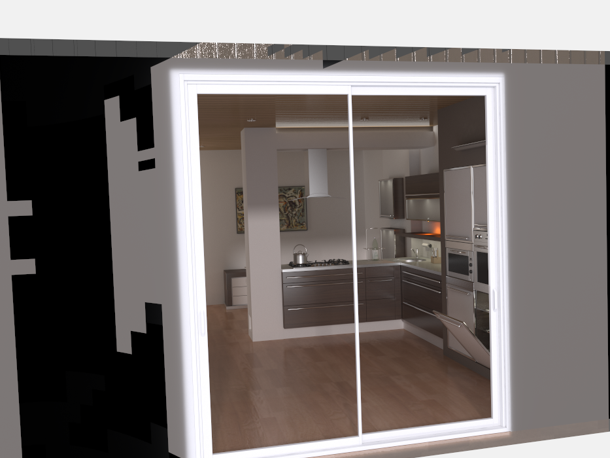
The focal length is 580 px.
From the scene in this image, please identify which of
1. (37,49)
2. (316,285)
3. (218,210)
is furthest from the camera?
(218,210)

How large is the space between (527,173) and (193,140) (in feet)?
7.93

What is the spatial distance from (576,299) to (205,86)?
3131mm

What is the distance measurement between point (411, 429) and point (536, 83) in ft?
8.77

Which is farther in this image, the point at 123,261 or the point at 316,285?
the point at 316,285

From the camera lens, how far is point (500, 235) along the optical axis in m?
4.27

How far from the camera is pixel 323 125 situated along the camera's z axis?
7279mm

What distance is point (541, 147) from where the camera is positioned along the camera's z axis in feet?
14.1

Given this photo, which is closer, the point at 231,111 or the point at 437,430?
the point at 437,430

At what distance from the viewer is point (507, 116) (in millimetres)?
4217

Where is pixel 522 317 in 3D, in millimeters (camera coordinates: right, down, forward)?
(1607, 654, 4312)

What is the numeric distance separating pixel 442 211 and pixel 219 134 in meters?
3.24

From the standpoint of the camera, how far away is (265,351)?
6.85m

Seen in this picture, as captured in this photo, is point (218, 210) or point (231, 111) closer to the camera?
point (231, 111)

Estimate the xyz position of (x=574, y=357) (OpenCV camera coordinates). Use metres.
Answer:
(2.04, 0.97, 4.42)

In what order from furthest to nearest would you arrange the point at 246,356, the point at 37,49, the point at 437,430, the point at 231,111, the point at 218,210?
the point at 218,210
the point at 246,356
the point at 231,111
the point at 437,430
the point at 37,49

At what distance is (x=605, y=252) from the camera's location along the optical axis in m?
4.45

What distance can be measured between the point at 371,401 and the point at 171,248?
7.86ft

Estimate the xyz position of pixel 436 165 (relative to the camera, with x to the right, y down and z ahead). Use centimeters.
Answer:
(175, -84, 778)

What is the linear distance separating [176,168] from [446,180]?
11.3ft

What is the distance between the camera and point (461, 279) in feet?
19.7

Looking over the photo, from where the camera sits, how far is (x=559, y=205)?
434 centimetres

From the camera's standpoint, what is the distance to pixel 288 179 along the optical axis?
34.0 ft
